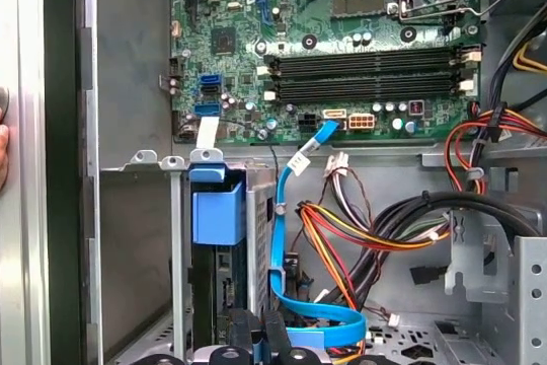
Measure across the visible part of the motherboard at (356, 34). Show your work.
Actual span ≈ 24.2 cm
Endpoints: (171, 34), (480, 34)
Apparent span = 480 - 171 = 309 px
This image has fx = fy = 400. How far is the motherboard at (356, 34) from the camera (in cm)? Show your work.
Distance = focal length * actual span / apparent span = 400 * 24.2 / 309 = 31.3 cm
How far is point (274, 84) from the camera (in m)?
0.312
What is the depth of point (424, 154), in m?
0.309
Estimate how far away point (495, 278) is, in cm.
25.6
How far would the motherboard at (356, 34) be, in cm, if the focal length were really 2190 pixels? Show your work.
Distance = focal length * actual span / apparent span = 2190 * 24.2 / 309 = 171.5 cm
